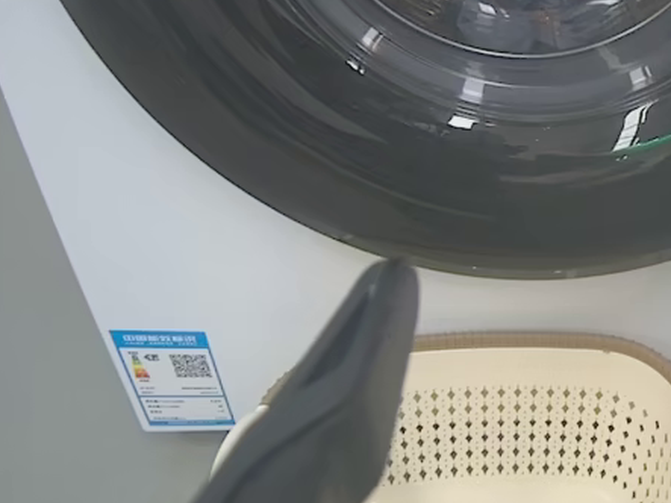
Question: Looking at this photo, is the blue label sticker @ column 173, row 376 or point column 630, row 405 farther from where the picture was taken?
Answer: The blue label sticker @ column 173, row 376

